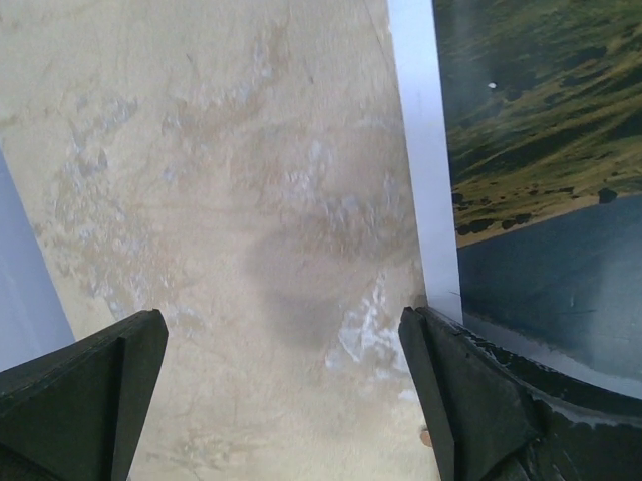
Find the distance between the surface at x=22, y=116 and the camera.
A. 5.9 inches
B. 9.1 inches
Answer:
B.
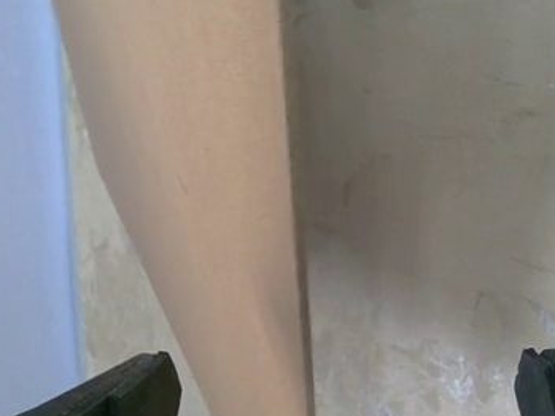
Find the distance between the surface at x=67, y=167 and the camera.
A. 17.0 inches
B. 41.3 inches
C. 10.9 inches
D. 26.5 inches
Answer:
D.
